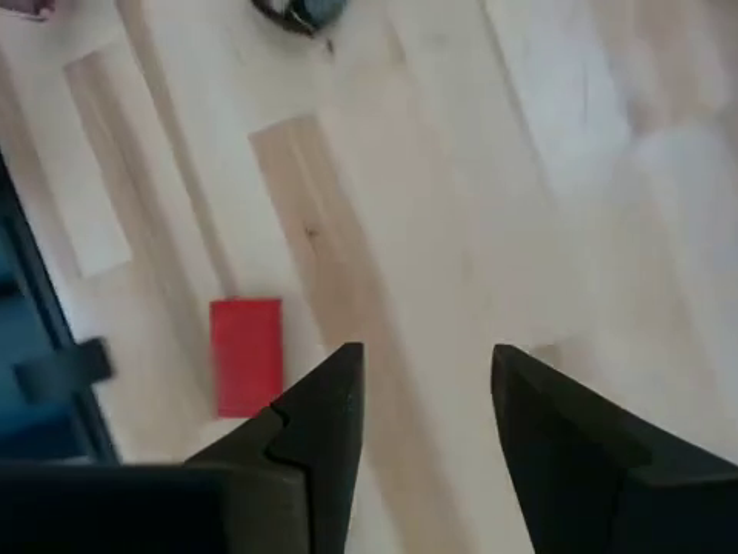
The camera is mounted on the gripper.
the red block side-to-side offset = 8.0 cm to the left.
